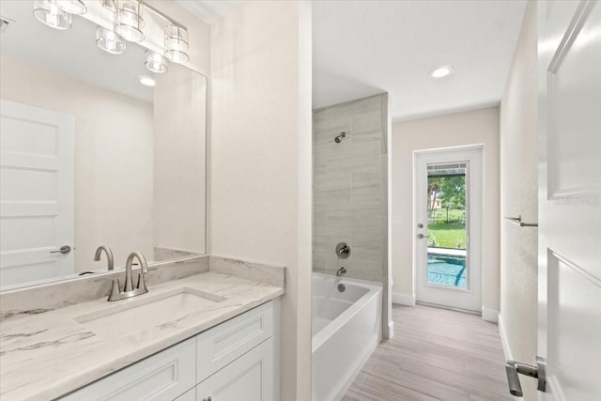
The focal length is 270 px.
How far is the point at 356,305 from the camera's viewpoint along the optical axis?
7.44 feet

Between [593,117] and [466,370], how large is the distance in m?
2.50

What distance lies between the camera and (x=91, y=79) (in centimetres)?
125

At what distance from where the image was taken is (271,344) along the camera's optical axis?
1.30m

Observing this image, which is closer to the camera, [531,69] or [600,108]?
[600,108]

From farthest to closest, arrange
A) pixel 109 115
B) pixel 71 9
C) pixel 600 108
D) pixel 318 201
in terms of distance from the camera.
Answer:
pixel 318 201, pixel 109 115, pixel 71 9, pixel 600 108

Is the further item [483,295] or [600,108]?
[483,295]

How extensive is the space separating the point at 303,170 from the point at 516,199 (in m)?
1.54

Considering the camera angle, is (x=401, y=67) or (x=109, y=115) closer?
(x=109, y=115)

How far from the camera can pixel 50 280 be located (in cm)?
110

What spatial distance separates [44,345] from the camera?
80 cm

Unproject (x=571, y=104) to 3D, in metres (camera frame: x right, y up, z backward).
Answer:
(0.50, 0.18, -0.50)

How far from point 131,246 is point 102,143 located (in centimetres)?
52

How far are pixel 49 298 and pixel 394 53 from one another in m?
2.49

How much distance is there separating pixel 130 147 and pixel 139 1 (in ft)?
2.32

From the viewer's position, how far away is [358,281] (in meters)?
2.90

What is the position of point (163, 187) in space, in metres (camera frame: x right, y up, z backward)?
(-0.78, 0.08, -1.55)

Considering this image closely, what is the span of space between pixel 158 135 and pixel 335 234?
2.15 meters

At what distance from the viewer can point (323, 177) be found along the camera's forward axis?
3.21m

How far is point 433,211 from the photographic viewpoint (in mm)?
3613

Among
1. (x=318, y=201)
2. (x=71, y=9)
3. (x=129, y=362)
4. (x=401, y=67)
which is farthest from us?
(x=318, y=201)

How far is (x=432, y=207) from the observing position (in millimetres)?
3621

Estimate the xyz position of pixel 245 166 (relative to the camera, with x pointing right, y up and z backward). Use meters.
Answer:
(-0.31, 0.19, -1.52)
